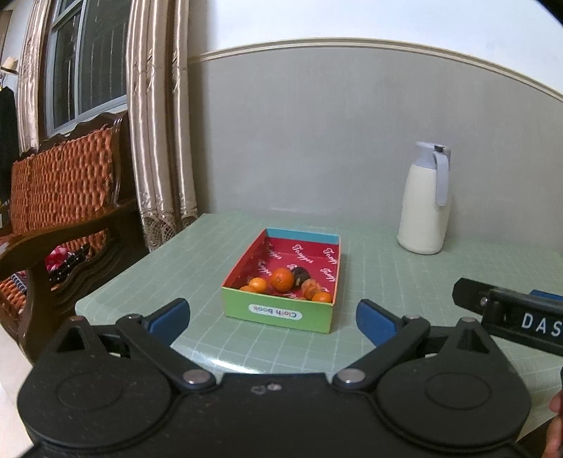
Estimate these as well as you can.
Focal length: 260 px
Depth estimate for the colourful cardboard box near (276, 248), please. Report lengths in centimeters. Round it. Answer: 59 centimeters
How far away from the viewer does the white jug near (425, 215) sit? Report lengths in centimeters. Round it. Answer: 53 centimeters
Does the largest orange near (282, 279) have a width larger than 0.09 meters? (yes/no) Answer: No
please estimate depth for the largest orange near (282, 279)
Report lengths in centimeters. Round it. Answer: 44 centimeters
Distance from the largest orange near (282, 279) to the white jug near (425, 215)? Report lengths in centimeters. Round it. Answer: 37 centimeters
